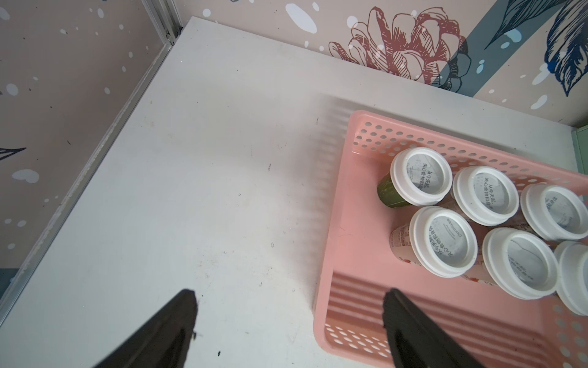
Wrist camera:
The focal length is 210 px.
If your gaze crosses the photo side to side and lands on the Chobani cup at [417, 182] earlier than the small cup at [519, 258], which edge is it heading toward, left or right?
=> right
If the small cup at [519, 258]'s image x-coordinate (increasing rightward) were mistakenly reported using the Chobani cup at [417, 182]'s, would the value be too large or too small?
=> too small
